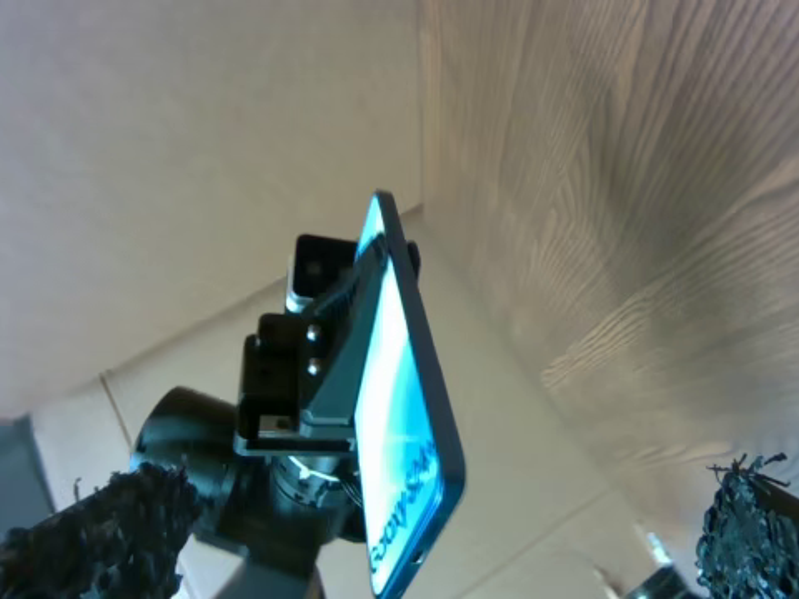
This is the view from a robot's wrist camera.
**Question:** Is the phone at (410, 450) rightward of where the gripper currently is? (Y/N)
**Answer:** N

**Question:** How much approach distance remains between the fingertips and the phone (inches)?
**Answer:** 2.2

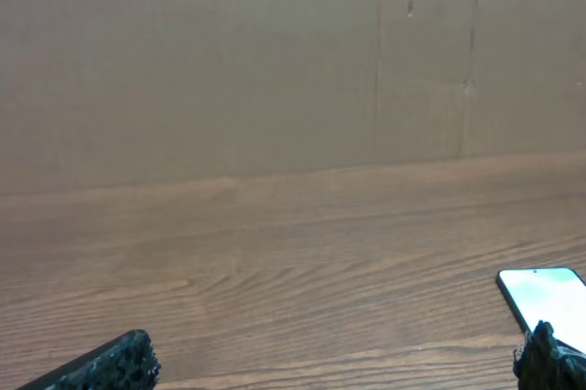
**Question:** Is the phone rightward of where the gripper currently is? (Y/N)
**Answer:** Y

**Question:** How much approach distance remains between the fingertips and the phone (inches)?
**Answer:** 8.1

